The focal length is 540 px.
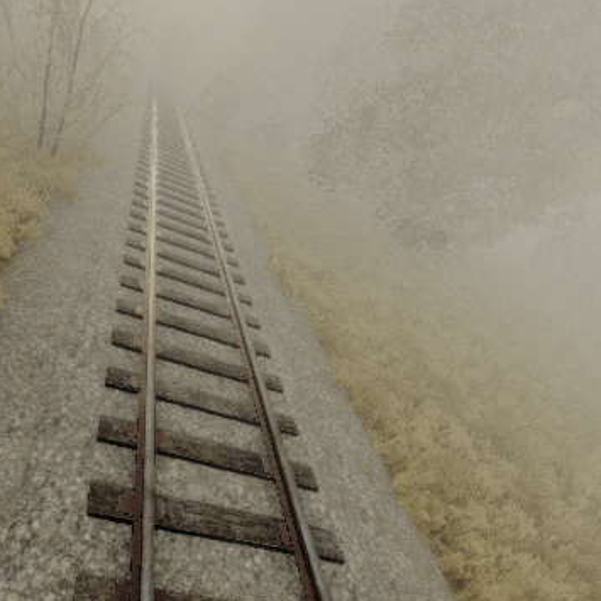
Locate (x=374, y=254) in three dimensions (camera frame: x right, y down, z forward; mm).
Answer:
(2686, -1589, 21730)

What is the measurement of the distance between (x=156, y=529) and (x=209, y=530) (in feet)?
1.58

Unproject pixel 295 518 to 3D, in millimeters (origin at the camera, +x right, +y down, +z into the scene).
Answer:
(-56, 2128, 5053)

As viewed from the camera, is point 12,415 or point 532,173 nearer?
point 12,415

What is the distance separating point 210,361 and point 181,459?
227cm

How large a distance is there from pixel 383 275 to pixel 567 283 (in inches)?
1158

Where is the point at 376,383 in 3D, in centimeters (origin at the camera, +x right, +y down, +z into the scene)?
(121, 141, 907)

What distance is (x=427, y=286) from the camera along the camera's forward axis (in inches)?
807

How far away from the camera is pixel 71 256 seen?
9078mm

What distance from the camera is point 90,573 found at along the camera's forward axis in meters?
3.67

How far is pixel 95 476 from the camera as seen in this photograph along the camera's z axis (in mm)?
4570

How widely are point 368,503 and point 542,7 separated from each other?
19765mm

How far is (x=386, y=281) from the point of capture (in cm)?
1891

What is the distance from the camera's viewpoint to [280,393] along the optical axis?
25.1ft

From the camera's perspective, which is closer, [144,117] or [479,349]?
[479,349]

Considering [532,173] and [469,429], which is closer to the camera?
[469,429]

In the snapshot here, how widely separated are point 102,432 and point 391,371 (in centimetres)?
689

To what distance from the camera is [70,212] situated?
36.4 ft

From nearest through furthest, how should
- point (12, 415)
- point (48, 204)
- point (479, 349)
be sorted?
point (12, 415) < point (48, 204) < point (479, 349)

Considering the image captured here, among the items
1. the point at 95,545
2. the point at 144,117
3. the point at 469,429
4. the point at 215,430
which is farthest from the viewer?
the point at 144,117

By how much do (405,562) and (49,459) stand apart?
390cm
